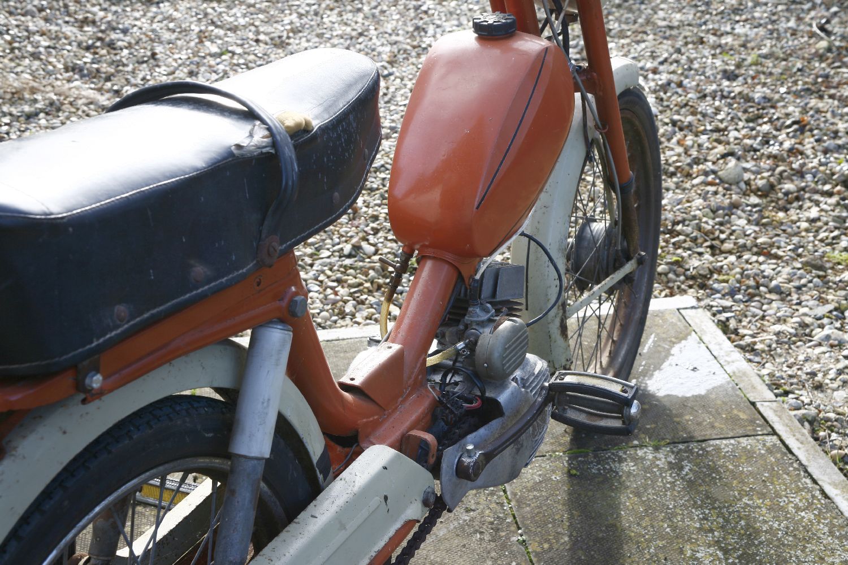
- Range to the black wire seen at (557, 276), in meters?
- About 1.80 m
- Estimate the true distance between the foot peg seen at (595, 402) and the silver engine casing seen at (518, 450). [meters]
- About 0.14 m
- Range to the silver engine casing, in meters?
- About 1.66 m
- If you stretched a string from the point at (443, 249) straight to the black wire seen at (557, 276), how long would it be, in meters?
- About 0.25 m
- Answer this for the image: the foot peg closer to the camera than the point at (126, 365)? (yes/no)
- No
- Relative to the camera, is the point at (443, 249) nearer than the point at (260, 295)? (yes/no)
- No
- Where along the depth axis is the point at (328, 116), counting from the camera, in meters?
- About 1.36 m
